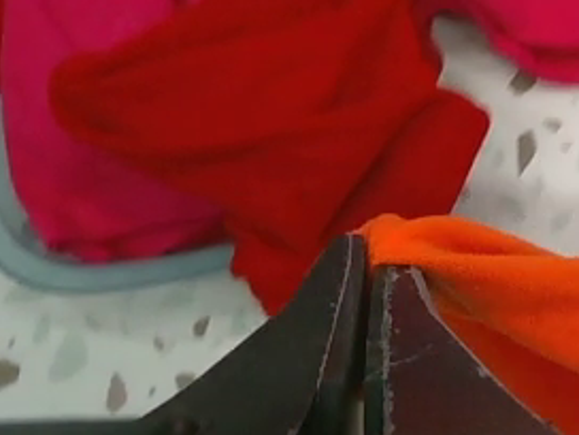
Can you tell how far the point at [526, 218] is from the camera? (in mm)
461 millimeters
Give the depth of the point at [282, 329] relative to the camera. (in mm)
102 millimeters
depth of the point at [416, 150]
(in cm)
38.3 centimeters
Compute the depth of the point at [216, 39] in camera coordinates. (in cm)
38.1 centimeters
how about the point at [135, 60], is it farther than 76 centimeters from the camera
no
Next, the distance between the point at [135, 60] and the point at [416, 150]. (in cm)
13.4 centimeters
